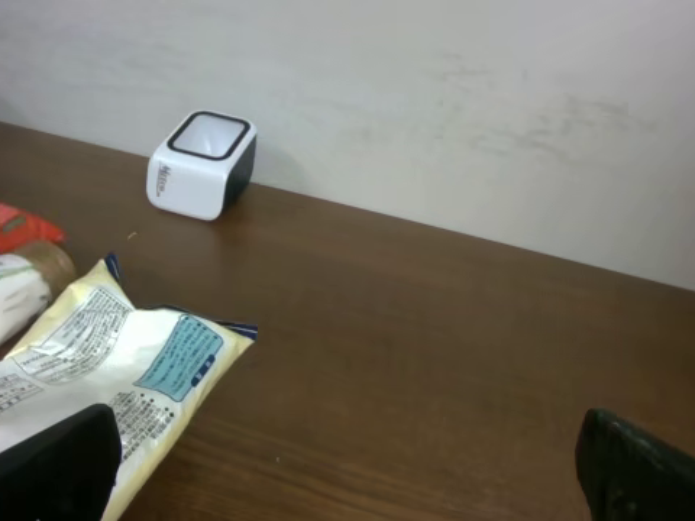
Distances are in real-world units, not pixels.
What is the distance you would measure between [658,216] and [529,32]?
27.9cm

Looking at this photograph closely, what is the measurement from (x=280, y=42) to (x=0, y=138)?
0.402 m

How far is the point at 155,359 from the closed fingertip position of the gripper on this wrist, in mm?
222

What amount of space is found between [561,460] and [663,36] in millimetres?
457

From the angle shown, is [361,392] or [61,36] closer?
[361,392]

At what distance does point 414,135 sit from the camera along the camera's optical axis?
0.589 metres

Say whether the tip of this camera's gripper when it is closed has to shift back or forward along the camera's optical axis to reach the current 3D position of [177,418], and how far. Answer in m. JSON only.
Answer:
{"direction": "forward", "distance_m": 0.166}

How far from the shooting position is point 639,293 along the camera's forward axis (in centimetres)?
57.9

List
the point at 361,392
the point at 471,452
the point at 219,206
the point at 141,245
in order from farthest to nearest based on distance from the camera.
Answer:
1. the point at 219,206
2. the point at 141,245
3. the point at 361,392
4. the point at 471,452

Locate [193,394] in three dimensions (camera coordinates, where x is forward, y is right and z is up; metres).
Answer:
(0.275, -0.091, -0.079)

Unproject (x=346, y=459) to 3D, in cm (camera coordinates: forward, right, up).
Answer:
(29.3, -0.1, -12.4)

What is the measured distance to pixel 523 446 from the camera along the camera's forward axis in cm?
32.9

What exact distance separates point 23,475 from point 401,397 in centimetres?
30.2

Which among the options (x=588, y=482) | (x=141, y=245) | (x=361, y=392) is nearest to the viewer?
(x=588, y=482)

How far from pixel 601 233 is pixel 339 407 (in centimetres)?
45.5

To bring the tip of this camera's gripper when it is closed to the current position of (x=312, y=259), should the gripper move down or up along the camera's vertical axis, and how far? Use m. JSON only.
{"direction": "up", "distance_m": 0.035}

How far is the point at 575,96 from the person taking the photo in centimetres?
53.8

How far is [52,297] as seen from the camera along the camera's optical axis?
13.18 inches

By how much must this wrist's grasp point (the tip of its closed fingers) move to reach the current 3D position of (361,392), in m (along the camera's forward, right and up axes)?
(0.250, 0.010, -0.063)

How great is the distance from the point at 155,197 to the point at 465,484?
426 millimetres

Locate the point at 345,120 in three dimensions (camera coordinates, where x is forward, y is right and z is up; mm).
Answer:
(596, -3, 177)

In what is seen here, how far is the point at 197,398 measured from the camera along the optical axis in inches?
10.86

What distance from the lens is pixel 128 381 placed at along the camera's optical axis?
27.0 centimetres

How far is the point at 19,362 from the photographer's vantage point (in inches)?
10.24

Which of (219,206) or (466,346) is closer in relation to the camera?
(466,346)

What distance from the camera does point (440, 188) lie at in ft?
2.016

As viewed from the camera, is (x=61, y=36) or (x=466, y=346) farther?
(x=61, y=36)
